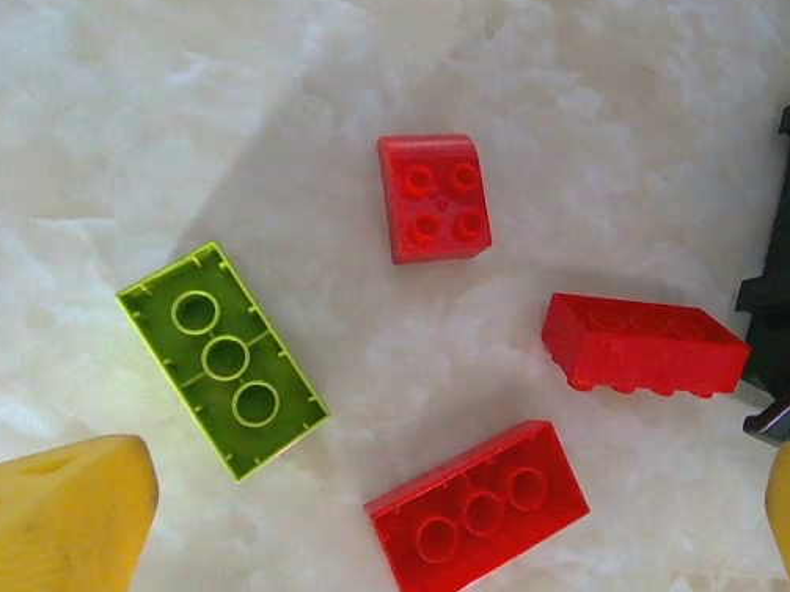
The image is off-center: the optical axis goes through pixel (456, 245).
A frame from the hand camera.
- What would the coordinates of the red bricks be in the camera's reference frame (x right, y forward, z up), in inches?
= (-0.3, 8.3, 0.7)
